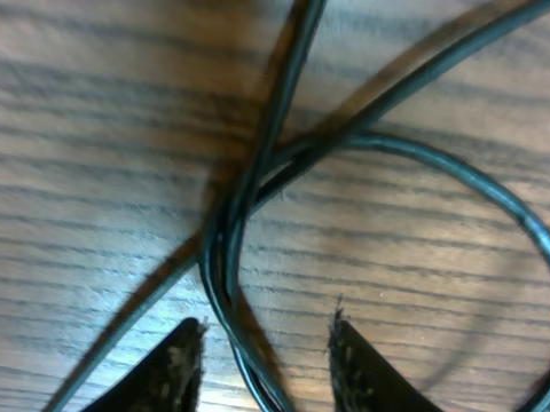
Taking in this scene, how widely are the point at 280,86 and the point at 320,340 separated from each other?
0.08 metres

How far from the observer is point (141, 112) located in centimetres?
8.4

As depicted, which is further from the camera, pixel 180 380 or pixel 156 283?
pixel 156 283

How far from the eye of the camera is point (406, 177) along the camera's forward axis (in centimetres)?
10.0

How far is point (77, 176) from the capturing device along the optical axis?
0.292 ft

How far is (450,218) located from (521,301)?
4.8 centimetres

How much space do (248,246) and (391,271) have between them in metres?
0.04

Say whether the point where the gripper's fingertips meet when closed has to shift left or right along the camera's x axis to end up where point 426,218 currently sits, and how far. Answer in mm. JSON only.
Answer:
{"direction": "right", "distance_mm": 46}

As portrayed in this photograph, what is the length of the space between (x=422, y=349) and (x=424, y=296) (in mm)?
24

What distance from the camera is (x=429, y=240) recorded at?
4.33 inches

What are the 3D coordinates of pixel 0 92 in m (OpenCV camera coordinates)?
(-0.059, -0.025, 0.079)

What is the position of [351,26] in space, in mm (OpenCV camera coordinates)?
(17, -39, 82)

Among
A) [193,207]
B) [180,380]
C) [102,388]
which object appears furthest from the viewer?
[102,388]

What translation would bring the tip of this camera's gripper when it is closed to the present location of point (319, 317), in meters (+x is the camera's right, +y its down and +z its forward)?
(0.016, 0.002, 0.023)

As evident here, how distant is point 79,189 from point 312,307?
0.243 ft

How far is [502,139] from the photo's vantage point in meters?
0.10

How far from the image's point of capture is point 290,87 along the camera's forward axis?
8.5 cm

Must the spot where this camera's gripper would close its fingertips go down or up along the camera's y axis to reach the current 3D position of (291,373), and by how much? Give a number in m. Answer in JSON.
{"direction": "down", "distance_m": 0.024}

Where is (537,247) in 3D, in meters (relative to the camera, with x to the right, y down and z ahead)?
(0.082, 0.013, 0.116)

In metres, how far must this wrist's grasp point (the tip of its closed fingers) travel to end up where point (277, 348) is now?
0.03

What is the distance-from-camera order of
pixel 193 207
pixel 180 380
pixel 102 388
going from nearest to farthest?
1. pixel 180 380
2. pixel 193 207
3. pixel 102 388

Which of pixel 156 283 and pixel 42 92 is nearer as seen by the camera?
pixel 42 92

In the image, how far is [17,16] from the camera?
0.240 ft

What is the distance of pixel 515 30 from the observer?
3.39 inches

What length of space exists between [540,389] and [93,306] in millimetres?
172

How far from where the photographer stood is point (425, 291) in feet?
0.39

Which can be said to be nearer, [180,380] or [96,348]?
[180,380]
